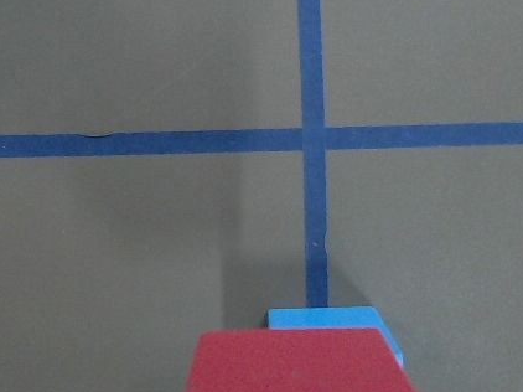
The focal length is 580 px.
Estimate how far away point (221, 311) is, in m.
0.263
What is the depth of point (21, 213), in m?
0.261
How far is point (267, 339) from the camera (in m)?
0.157
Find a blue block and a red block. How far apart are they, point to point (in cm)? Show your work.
Blue block: pixel (309, 318), depth: about 25.1 cm
Red block: pixel (336, 372), depth: about 14.1 cm
Gap across the image: about 2.5 cm
Depth gap = 25.1 - 14.1 = 11.0 cm
Straight-line distance = sqrt(gap across the image^2 + depth gap^2) = sqrt(2.5^2 + 11.0^2) = 11.3 cm
